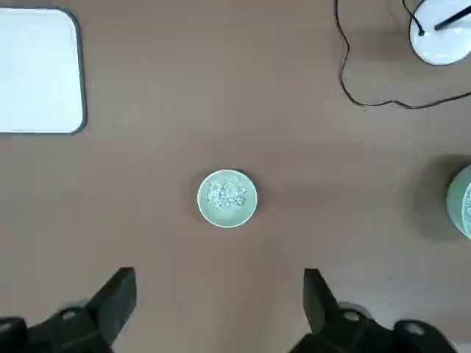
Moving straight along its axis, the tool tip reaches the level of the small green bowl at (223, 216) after 44 centimeters.
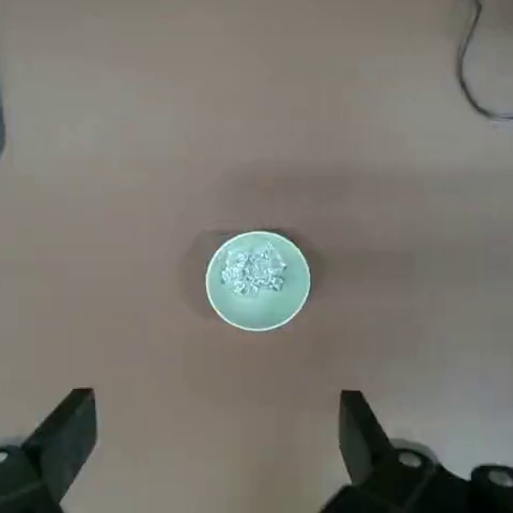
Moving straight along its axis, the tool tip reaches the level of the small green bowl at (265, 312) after 35 centimeters.
